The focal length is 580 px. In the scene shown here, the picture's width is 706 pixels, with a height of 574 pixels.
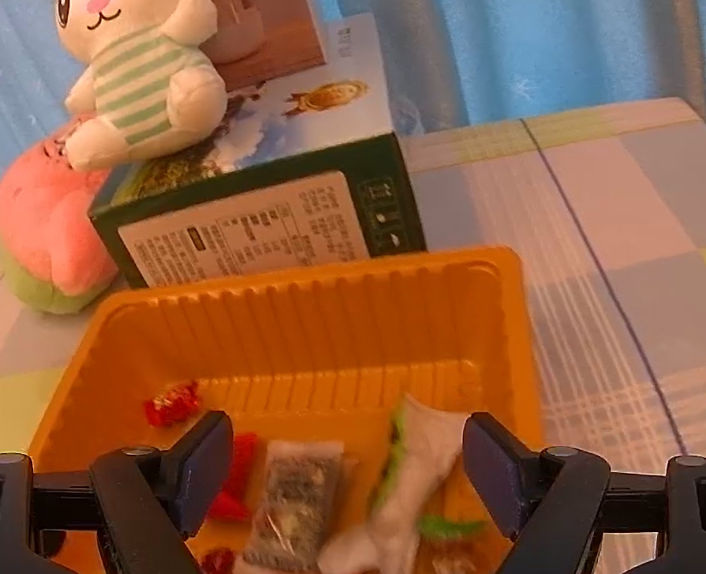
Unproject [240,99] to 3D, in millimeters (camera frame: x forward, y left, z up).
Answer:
(411, 81, 136)

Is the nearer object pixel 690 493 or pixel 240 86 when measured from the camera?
pixel 690 493

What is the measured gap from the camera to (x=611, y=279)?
14.24 inches

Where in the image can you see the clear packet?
[293,498]

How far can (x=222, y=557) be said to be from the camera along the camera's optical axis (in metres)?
0.274

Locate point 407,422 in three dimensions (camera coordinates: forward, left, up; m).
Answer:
(0.285, -0.027, -0.066)

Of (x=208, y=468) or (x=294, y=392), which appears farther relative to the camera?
(x=294, y=392)

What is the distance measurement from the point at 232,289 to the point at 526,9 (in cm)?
45.7

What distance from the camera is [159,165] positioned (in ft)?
1.189

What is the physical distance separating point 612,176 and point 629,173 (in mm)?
15

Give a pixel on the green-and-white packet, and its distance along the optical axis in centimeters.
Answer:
[413, 485], 26.7 centimeters

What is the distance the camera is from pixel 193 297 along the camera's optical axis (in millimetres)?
355

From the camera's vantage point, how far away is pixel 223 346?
0.369 m

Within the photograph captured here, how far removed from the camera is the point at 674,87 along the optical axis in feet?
1.640

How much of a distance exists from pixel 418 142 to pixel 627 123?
7.93 inches

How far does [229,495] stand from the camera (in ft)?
0.979

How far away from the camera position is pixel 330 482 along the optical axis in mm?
285

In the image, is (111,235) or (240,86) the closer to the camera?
(111,235)

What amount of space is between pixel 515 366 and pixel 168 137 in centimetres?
24.0
